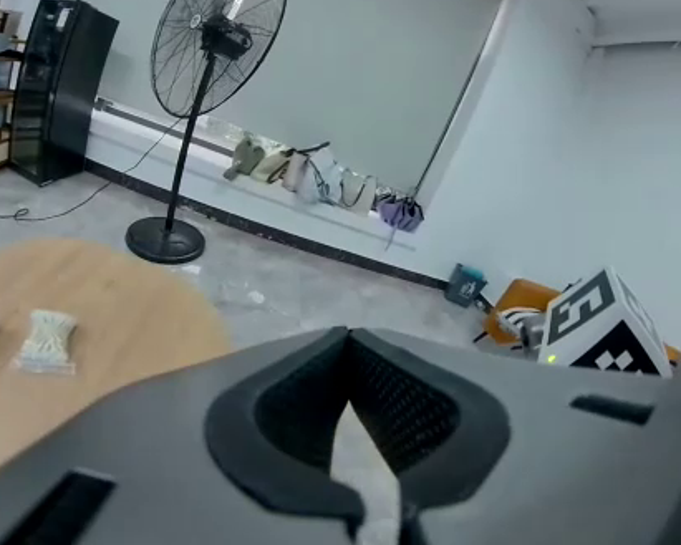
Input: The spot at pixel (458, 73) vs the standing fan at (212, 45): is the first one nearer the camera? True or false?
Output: False
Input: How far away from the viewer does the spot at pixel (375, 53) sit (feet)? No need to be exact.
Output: Around 4 feet
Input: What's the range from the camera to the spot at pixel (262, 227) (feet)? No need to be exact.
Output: Around 5 feet
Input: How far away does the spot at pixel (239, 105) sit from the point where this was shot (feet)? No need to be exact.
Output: Around 4 feet
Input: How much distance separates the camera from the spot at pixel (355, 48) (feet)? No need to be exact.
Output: Around 4 feet
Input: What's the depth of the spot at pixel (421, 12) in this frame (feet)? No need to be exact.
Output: Around 4 feet
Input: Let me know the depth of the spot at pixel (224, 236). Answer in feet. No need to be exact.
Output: Around 5 feet
